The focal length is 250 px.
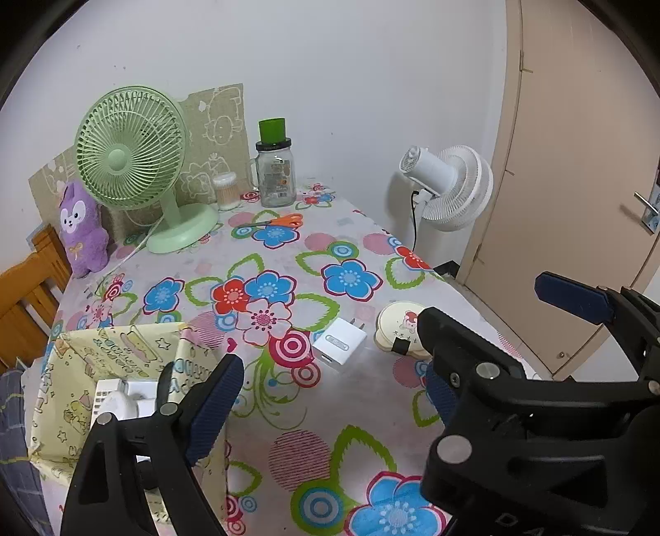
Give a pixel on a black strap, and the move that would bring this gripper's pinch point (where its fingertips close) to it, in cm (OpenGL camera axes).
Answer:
(400, 346), offset (7.4, -2.8, -13.2)

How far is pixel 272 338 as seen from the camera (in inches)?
11.01

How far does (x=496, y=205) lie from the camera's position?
38.54 inches

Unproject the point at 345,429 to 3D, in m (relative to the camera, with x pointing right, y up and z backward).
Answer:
(0.012, -0.130, -0.208)

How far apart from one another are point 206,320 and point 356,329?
0.190m

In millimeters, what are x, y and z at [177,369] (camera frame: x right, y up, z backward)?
(-107, -56, -146)

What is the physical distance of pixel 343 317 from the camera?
0.301 m

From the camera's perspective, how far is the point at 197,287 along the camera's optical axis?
1.112 feet

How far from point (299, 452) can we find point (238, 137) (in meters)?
0.609

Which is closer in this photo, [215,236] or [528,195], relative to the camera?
[215,236]

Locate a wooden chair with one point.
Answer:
(29,289)

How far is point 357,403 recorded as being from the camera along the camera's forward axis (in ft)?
0.742

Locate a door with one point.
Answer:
(578,165)

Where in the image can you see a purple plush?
(81, 231)

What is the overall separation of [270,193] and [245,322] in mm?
299

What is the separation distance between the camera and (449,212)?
2.089 ft

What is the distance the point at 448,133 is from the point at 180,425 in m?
1.042

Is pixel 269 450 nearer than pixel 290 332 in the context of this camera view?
Yes

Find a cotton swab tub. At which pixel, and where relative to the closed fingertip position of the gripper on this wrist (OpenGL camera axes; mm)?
(227, 190), offset (-226, 246, -354)

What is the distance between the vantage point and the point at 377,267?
36.8cm

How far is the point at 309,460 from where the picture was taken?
185 mm

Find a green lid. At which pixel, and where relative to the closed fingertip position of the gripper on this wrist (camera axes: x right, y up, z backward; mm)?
[272,130], offset (-112, 331, -271)

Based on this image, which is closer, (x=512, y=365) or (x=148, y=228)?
(x=512, y=365)
